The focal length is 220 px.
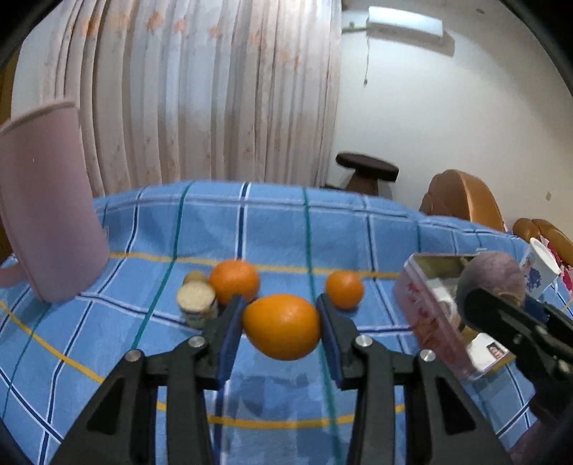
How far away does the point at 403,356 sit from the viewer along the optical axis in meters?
0.070

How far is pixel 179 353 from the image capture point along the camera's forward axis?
69 mm

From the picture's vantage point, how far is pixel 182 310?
0.510ft

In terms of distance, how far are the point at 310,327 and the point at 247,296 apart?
100mm

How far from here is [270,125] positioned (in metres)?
1.326

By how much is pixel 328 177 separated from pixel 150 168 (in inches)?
84.46

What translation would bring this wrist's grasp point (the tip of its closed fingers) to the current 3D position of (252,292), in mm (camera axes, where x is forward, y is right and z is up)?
(63, -24, -8)

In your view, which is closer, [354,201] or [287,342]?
[287,342]

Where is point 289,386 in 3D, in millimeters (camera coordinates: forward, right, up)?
(137, 7, -105)

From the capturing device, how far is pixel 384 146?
6.726 feet

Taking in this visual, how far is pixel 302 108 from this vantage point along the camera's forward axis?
1.641 metres

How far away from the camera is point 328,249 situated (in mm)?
252

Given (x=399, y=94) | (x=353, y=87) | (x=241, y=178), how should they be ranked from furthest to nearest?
1. (x=353, y=87)
2. (x=399, y=94)
3. (x=241, y=178)

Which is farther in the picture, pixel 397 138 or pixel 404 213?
pixel 397 138

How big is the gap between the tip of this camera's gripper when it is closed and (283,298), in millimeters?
25

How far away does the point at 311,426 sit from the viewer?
0.110m

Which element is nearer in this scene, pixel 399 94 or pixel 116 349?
pixel 116 349

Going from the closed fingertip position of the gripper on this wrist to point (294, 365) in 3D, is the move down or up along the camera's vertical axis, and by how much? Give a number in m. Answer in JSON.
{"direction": "down", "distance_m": 0.060}

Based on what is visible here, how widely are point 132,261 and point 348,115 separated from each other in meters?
2.537

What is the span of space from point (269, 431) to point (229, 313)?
93 millimetres

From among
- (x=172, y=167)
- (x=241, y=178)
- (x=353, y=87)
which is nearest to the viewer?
(x=172, y=167)

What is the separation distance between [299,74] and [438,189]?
1.476 metres

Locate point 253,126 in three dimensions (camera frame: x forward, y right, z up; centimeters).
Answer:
(112.9, -15.4, 68.1)

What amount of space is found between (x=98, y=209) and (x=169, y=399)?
366 mm

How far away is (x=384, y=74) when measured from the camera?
1607 millimetres

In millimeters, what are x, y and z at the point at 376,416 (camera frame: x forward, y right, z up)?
(43, 27, -48)

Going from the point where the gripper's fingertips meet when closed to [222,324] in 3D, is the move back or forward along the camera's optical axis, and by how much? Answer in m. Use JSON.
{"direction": "back", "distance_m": 0.037}
